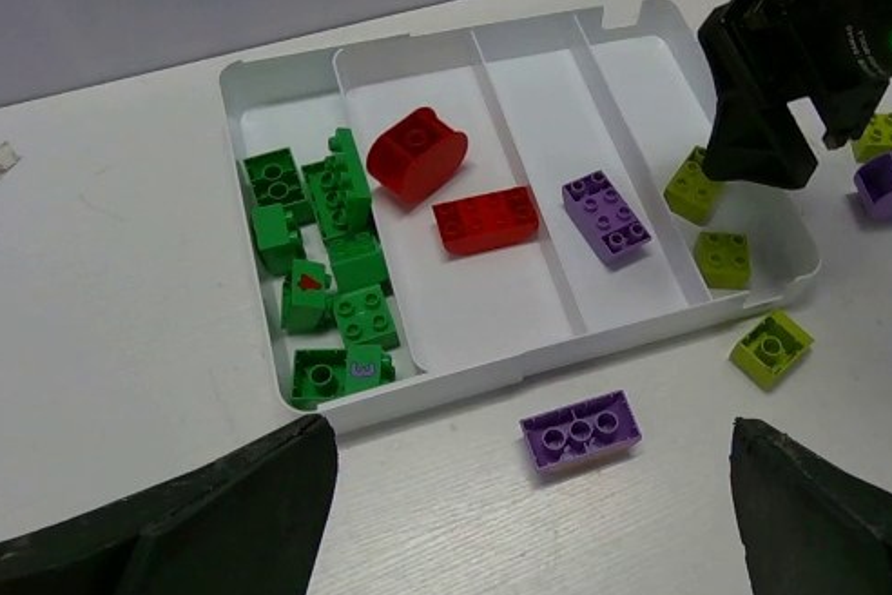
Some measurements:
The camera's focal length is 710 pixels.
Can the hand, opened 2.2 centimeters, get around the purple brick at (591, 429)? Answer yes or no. no
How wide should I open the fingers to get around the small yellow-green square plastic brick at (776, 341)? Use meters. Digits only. 0.043
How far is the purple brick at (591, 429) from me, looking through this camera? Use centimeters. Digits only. 40.8
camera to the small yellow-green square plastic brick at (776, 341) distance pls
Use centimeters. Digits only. 44.2
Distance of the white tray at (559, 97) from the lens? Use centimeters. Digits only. 53.7
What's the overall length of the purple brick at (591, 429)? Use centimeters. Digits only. 6.3
